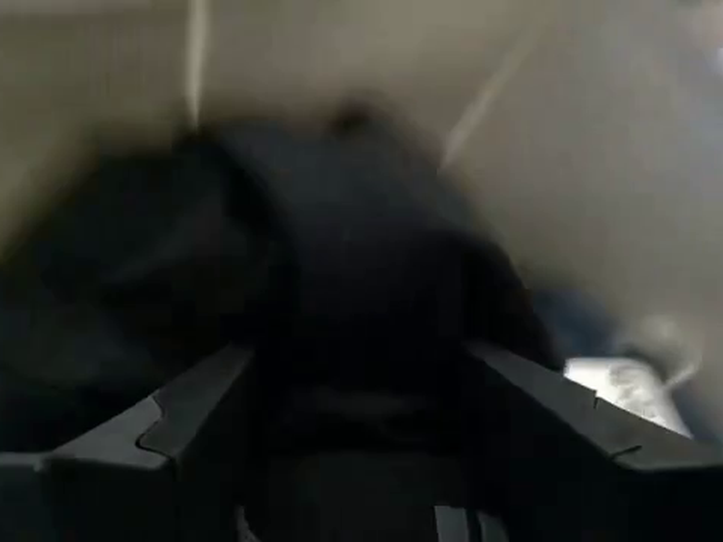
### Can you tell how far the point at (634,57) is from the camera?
165 mm

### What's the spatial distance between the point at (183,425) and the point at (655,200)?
168 mm

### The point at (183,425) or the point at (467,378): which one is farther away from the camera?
the point at (467,378)

